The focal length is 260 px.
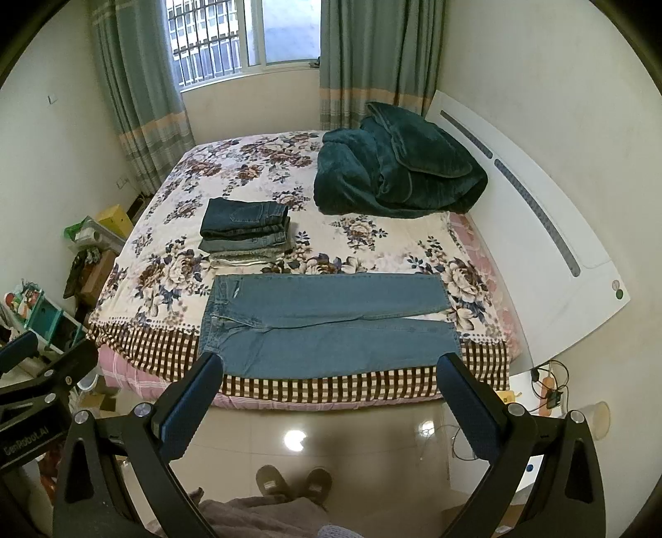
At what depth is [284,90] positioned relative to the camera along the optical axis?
1.50 m

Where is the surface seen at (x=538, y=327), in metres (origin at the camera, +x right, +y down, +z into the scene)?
(0.886, 0.206, 0.799)

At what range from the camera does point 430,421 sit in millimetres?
1050

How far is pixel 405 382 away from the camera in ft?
2.30

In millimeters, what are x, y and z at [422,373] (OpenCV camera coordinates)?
(286, 291, 714)

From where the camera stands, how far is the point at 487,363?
73.7 cm

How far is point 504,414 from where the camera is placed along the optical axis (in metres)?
0.07

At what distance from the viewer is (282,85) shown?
4.792 ft

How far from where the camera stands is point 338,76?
141.1cm

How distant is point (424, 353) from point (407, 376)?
0.09 m

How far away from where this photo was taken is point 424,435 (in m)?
1.01

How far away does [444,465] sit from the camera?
2.994ft

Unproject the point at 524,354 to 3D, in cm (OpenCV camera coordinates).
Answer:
(82.3, 31.8, 81.5)

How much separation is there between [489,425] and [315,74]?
2.02 metres

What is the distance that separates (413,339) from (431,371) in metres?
0.12
